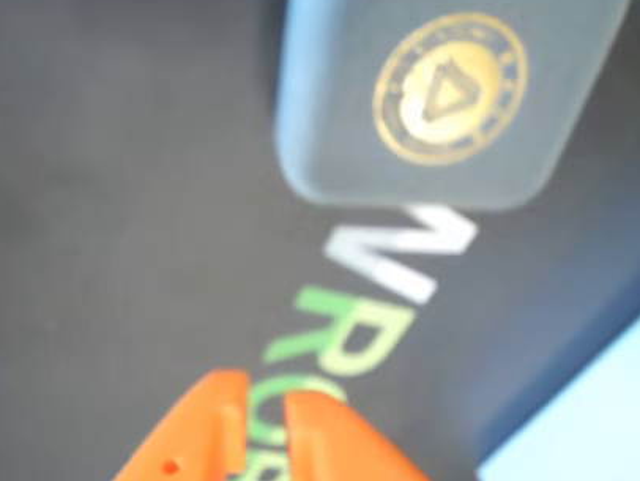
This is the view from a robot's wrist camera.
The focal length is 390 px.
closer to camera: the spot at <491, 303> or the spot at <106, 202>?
The spot at <106, 202>, it seems.
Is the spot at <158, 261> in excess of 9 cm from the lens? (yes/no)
yes
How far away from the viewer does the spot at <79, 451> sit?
The spot at <79, 451> sits about 22.2 cm away.
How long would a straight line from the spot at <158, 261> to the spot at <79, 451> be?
Straight line: 15.8 cm.
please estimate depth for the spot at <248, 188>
Approximately 15.8 cm.
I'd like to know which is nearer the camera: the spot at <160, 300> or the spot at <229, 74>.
It's the spot at <229, 74>.
